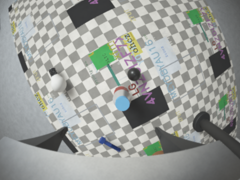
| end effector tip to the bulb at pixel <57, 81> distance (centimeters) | 26.2 |
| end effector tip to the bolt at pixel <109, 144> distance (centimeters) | 29.2 |
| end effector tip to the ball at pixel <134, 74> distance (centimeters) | 21.2 |
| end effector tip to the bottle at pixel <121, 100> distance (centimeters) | 11.7 |
